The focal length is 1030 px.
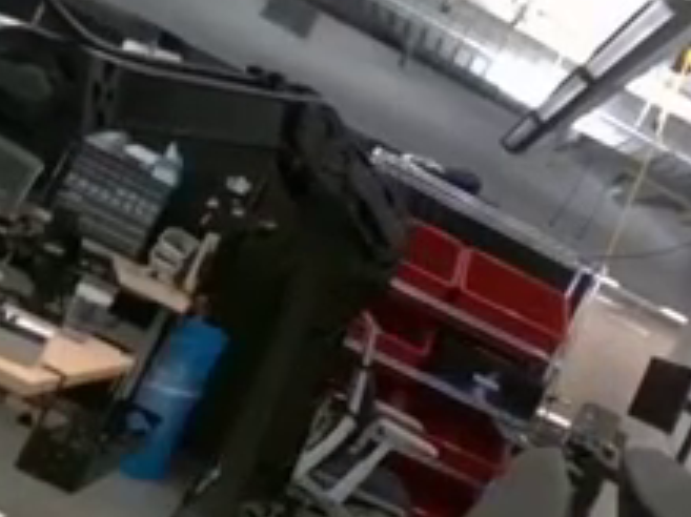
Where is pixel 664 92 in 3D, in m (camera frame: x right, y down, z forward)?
(1.361, -0.708, 4.247)

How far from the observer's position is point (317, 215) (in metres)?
0.661

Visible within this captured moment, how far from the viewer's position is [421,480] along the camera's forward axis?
13.242ft

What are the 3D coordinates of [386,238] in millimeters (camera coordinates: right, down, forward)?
(30, -13, 680)

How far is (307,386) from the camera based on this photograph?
686mm

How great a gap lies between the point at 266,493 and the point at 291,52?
415.3 centimetres

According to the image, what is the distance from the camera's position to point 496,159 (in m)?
4.712

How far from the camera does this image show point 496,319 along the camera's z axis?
4.161 metres

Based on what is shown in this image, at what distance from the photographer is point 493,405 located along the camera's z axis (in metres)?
4.091

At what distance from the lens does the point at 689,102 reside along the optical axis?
421.8 cm

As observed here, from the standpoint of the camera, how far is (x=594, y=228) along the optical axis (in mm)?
4664

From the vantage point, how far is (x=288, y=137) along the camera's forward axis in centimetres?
64.4

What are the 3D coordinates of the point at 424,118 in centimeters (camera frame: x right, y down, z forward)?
(37.8, -63.7, 472.3)
